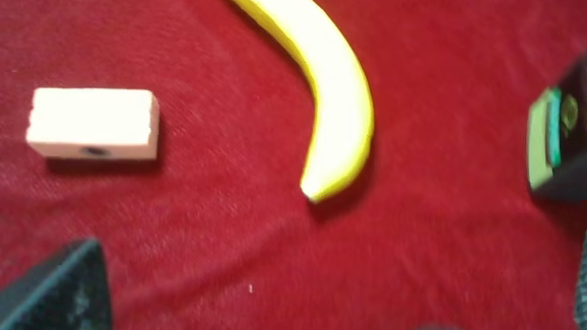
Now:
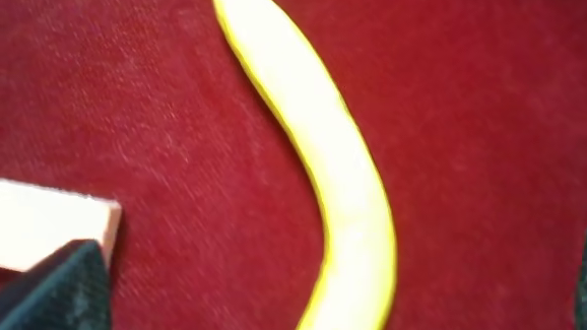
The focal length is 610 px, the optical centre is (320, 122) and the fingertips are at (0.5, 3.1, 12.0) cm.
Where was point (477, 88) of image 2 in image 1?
out of view
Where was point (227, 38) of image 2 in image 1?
out of view
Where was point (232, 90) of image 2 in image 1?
[225, 19]
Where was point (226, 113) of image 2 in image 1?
[225, 34]
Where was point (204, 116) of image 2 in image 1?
[208, 39]
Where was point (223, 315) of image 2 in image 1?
[250, 171]
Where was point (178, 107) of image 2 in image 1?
[187, 36]
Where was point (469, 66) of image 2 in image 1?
out of view
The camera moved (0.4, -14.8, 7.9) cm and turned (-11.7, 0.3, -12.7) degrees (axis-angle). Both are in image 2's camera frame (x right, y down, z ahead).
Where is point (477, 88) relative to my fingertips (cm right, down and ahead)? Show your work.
Same point in image 1: out of view, so can't triangulate
Estimated depth: about 32.6 cm
Right of the camera = (x - centre x) * depth / focal length = (477 - 320) * 32.6 / 610 = 8.4 cm
Down from the camera = (y - centre y) * depth / focal length = (88 - 122) * 32.6 / 610 = -1.8 cm
Offset = (right, down, depth) - fingertips = (8.4, -1.8, 32.6) - (0.5, 3.1, 12.0) = (7.9, -4.9, 20.6) cm
Between the fingers? no
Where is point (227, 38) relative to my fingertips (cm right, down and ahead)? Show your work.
Same point in image 1: out of view, so can't triangulate
Estimated depth: about 28.8 cm
Right of the camera = (x - centre x) * depth / focal length = (227 - 320) * 28.8 / 610 = -4.4 cm
Down from the camera = (y - centre y) * depth / focal length = (38 - 122) * 28.8 / 610 = -4.0 cm
Offset = (right, down, depth) - fingertips = (-4.4, -4.0, 28.8) - (0.5, 3.1, 12.0) = (-4.9, -7.1, 16.8) cm
Between the fingers? no
